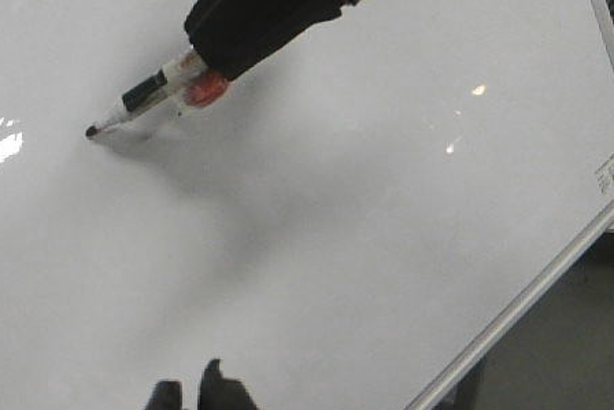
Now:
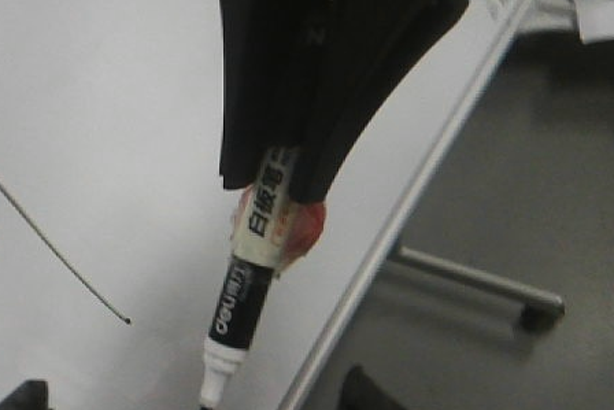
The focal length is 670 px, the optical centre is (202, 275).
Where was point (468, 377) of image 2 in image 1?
out of view
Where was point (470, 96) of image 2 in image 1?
[569, 264]
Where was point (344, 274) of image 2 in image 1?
[408, 392]
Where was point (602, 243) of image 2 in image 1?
out of view
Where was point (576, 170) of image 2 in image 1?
out of view
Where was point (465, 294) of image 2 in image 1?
out of view
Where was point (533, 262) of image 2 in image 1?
out of view
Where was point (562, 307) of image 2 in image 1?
out of view
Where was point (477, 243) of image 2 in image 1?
out of view
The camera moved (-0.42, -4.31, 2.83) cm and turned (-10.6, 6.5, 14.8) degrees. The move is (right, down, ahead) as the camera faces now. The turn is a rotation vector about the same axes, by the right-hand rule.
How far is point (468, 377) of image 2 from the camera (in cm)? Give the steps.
Same point in image 1: out of view, so can't triangulate
Estimated depth ≈ 125.5 cm
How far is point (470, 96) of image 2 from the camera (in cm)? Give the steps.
Same point in image 1: (569, 264)
Lens distortion: small
Corrected for the turn = (569, 264) rotated by (10.6, -6.5, -14.8) degrees = (456, 60)
Shift in y = 60 - 96 = -36 px
Pixels from centre = 60 - 275 = -215 px
Depth = (focal length * move down - pixels from centre * move ahead) / shift = (670 * (-4.31) - (-215) * 2.83) / (-36) = (-2887.7 - (-608.45)) / (-36) = -2279.25 / (-36) = 63.3 cm
